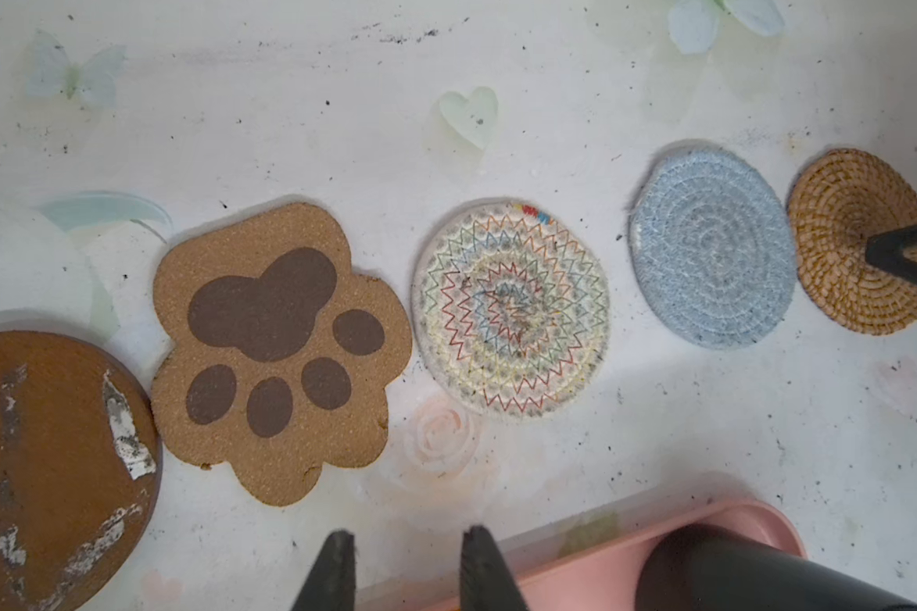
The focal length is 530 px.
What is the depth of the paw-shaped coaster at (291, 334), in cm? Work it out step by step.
Real span ≈ 11.7 cm
Opposite edges: (152, 403), (404, 311)
Span in pixels = √((404 - 152)² + (403 - 311)²) = 268 px
Depth = focal length · real span / span in pixels = 530 · 11.7 / 268 = 23.1 cm
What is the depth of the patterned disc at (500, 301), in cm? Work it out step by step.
Real span ≈ 10.4 cm
Opposite edges: (435, 237), (584, 385)
Span in pixels = √((584 - 435)² + (385 - 237)²) = 210 px
Depth = focal length · real span / span in pixels = 530 · 10.4 / 210 = 26.2 cm
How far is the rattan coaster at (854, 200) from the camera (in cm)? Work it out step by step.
Real span ≈ 10.8 cm
Opposite edges: (855, 149), (861, 332)
Span in pixels = √((861 - 855)² + (332 - 149)²) = 183 px
Depth = focal length · real span / span in pixels = 530 · 10.8 / 183 = 31.3 cm
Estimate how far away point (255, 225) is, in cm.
24.8
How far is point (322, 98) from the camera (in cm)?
27.2
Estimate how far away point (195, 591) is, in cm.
22.5
